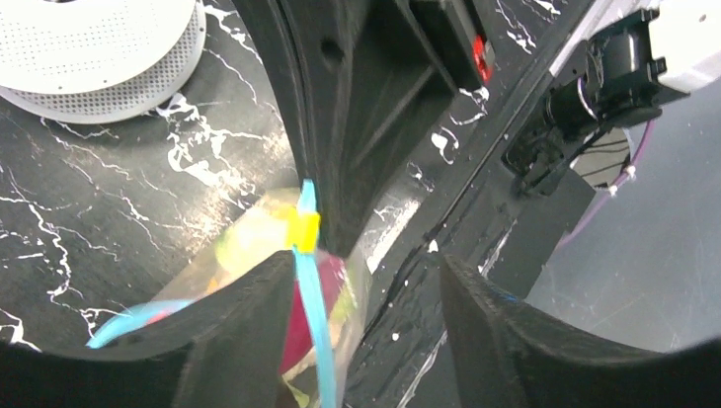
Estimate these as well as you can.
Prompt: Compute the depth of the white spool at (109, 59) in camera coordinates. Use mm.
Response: Roughly 327 mm from the viewpoint.

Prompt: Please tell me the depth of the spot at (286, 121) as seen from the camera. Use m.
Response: 0.148 m, roughly.

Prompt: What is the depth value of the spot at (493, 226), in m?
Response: The spot at (493, 226) sits about 0.451 m away.

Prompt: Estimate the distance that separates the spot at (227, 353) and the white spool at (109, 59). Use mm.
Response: My estimate is 325 mm.

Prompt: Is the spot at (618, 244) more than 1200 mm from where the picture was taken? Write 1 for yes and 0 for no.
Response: 0

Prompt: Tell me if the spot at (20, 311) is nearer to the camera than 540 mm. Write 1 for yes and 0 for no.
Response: 1

